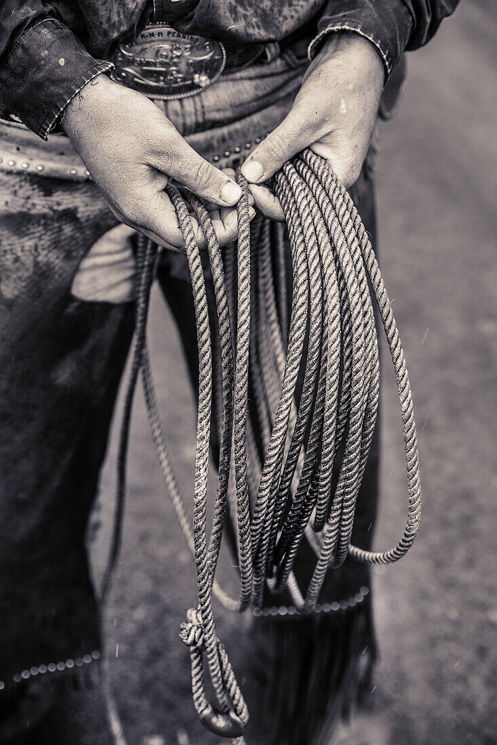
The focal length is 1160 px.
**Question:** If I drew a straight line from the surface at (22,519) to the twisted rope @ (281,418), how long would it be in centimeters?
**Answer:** 36

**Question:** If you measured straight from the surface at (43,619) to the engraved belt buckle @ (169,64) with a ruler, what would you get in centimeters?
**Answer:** 64

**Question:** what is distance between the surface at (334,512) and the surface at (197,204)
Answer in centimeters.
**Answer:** 31

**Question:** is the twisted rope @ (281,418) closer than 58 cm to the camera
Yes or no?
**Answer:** no

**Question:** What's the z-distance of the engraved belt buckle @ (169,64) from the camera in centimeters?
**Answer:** 107

